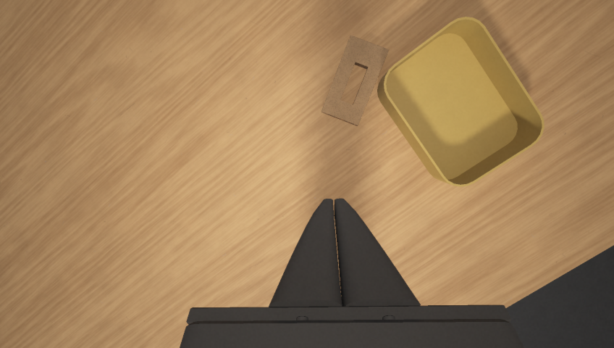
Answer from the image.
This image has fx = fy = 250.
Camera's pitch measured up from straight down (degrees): 9 degrees
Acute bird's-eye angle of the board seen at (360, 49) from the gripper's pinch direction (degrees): 67 degrees
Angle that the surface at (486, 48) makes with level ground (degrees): 90 degrees
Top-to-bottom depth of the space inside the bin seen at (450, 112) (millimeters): 39 millimeters
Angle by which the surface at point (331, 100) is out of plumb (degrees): 90 degrees
